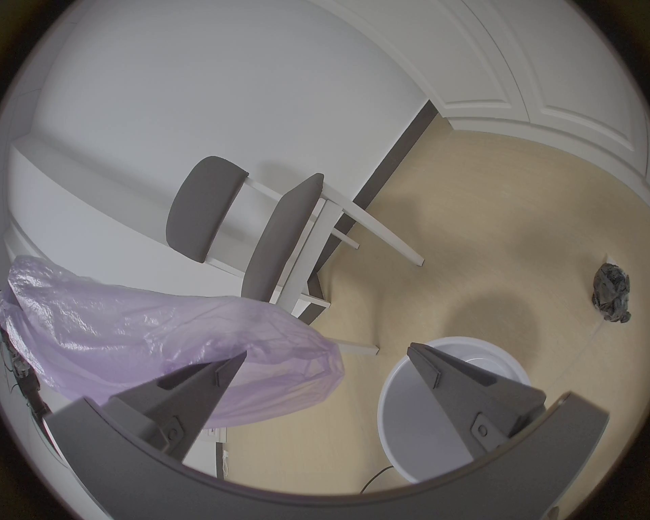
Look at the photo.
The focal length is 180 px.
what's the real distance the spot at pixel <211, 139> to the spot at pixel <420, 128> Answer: Somewhere around 1.039 m.
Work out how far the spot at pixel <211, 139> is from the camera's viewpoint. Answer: 0.595 m or so.
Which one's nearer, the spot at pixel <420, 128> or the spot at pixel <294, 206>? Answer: The spot at pixel <294, 206> is the nearer one.
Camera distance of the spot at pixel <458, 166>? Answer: 0.520 m from the camera.
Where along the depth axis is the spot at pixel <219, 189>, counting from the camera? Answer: 0.549 m or so.
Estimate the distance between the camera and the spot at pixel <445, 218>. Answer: Estimated at 0.516 m.
